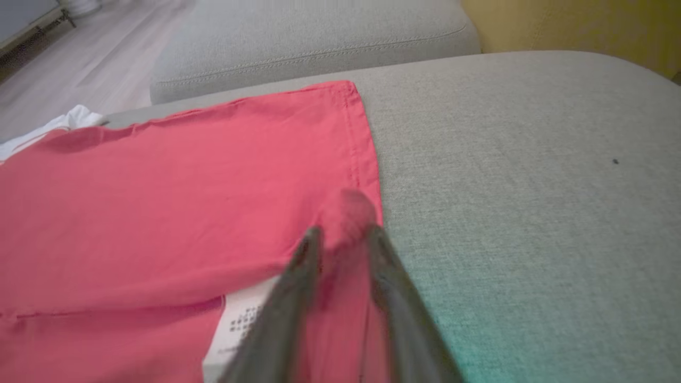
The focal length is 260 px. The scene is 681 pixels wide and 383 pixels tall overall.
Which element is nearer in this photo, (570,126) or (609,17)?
(570,126)

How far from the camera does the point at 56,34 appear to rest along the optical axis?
1966 millimetres

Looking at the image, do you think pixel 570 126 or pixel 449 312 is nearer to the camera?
pixel 449 312

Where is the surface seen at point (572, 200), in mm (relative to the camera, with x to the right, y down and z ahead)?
(128, -7, 142)

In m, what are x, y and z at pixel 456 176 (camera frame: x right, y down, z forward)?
(0.070, -0.022, 0.158)

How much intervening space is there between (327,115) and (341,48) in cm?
24.0

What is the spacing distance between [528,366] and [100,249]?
0.737ft

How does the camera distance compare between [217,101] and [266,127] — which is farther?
[217,101]

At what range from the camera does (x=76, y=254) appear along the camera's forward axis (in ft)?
0.489

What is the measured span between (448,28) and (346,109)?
1.010 ft

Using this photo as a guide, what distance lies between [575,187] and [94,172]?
0.332 meters

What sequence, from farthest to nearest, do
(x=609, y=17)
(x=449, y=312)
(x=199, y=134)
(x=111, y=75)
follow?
(x=111, y=75) > (x=609, y=17) > (x=199, y=134) > (x=449, y=312)

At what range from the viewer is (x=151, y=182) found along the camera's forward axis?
18.1 cm

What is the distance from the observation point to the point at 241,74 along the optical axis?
39.1 cm

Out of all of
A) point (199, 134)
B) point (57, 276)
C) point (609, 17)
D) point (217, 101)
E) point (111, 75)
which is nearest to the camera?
point (57, 276)

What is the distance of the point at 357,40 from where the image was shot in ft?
1.236

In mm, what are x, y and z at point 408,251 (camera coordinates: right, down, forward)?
(34, 20, 132)

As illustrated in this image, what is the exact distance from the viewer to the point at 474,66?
247mm

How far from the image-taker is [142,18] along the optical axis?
1.784 metres

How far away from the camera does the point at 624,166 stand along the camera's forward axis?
15.4 centimetres

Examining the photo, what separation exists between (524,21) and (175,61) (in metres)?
0.526

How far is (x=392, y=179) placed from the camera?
0.526 feet

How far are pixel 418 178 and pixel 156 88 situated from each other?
0.458 metres
